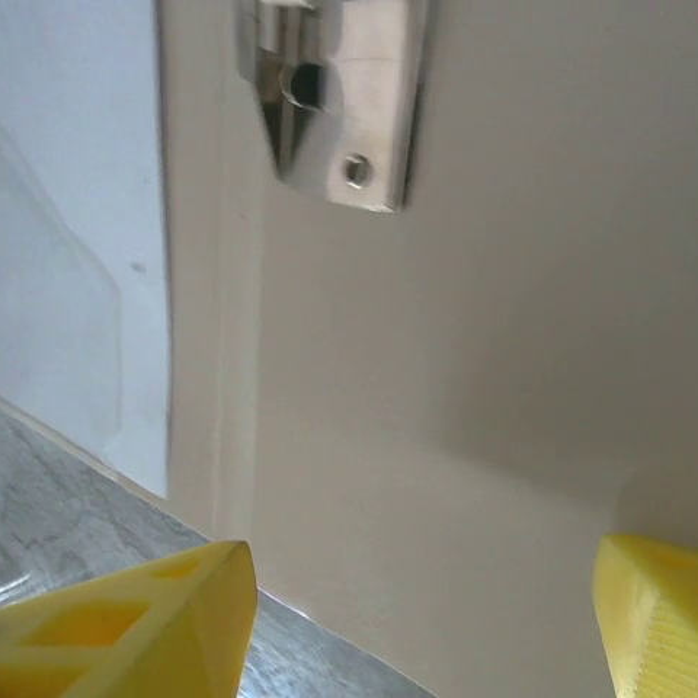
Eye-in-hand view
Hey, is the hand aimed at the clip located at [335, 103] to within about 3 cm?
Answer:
nope
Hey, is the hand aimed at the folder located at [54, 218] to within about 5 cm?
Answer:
nope
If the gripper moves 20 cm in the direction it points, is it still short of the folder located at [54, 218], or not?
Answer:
nope
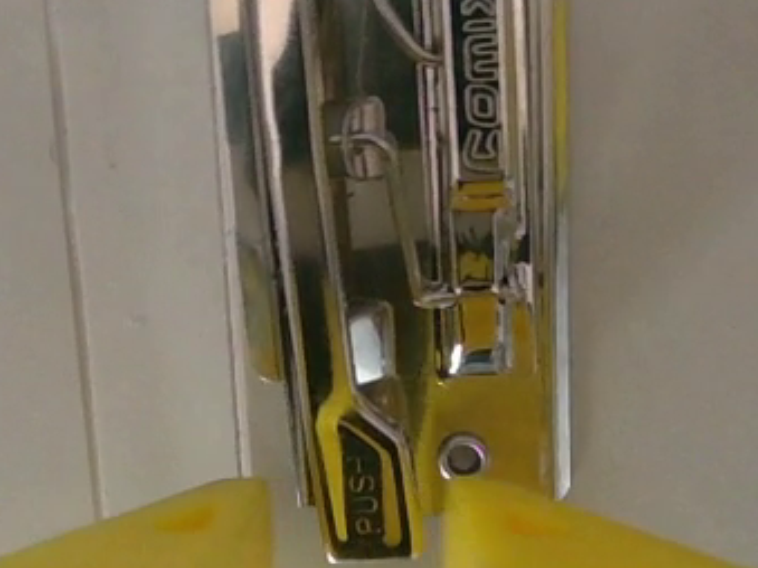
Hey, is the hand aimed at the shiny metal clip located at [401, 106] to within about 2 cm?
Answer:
nope
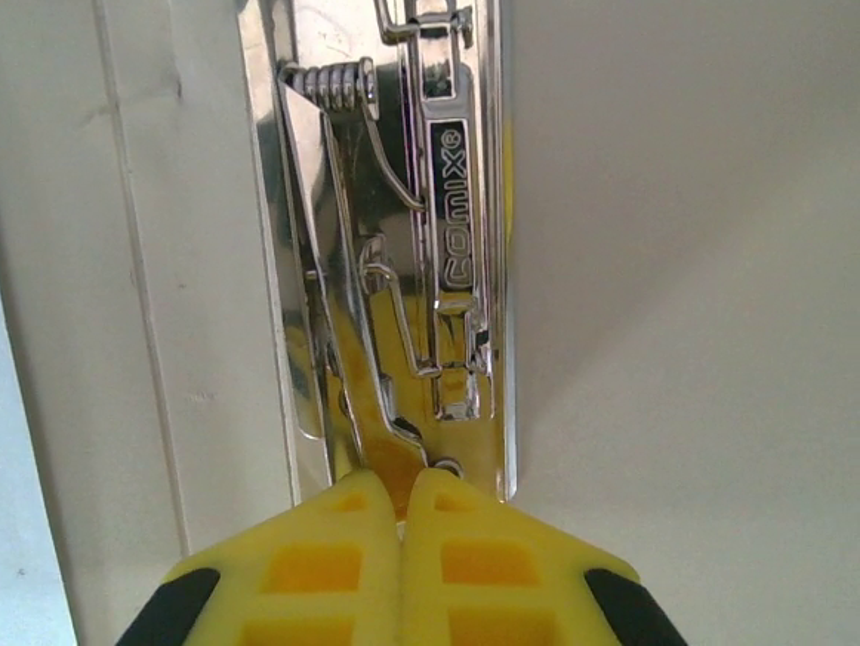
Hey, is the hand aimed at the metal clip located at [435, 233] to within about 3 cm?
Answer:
nope
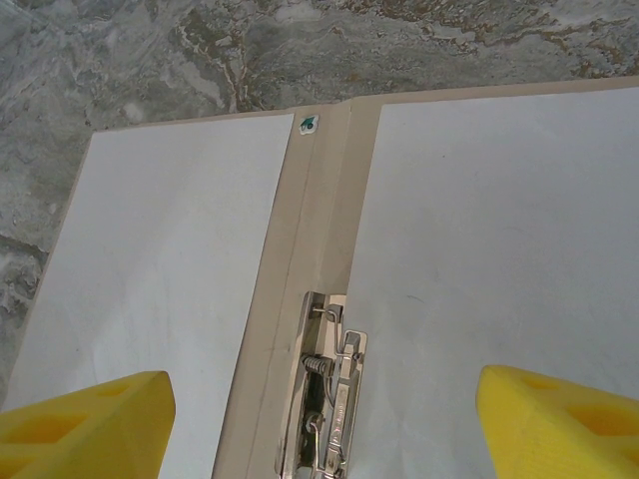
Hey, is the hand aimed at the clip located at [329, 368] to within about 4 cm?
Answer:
nope
